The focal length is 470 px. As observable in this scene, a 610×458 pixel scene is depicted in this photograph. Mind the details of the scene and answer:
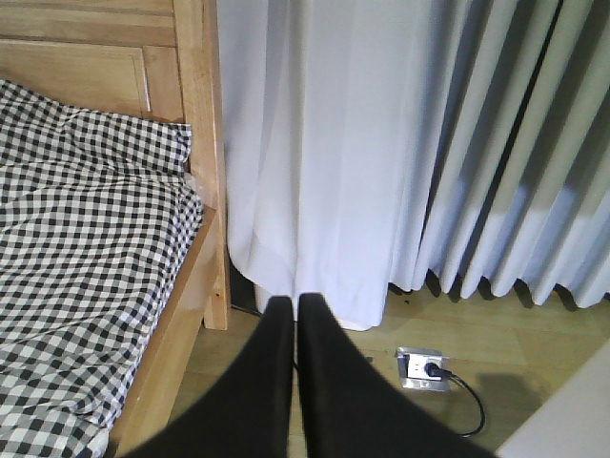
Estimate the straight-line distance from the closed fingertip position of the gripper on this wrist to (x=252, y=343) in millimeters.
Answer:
30

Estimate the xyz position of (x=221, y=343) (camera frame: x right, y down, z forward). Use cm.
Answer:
(-19.4, 35.9, 125.4)

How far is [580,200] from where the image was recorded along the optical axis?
119.6 cm

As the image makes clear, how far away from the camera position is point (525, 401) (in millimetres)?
1162

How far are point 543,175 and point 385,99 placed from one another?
48.8cm

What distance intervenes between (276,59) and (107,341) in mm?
650

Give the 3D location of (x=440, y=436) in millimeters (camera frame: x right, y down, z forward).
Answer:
(19, 30, 62)

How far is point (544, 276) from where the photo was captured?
1347mm

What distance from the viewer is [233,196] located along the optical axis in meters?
1.102

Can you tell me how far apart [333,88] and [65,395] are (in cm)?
71.9

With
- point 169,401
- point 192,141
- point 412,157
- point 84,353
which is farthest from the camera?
point 412,157

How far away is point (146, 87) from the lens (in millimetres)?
924

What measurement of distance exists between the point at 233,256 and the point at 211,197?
0.583 ft

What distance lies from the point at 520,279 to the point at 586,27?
29.25 inches

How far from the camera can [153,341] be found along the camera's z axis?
2.391ft

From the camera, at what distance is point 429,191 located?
1.231 meters

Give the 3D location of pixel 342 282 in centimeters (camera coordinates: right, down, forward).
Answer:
(12.2, 18.8, 119.3)

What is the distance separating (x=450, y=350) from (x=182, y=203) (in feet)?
2.751

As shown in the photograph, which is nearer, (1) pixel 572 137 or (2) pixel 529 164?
(1) pixel 572 137

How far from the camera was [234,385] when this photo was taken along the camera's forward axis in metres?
0.078

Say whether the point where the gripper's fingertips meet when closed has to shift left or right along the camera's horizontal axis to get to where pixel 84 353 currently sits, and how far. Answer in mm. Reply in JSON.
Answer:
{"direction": "left", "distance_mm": 253}

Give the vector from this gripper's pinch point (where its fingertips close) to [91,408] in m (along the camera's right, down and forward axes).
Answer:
(-0.224, 0.189, 0.400)

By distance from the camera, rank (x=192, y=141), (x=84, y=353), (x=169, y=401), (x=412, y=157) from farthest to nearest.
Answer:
(x=412, y=157) → (x=192, y=141) → (x=169, y=401) → (x=84, y=353)

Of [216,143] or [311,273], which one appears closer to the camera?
[216,143]

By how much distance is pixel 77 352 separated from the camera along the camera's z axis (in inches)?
22.39

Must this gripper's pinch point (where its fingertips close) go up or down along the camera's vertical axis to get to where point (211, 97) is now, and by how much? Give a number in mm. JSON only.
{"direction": "up", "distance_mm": 244}

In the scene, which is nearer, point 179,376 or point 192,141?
point 179,376
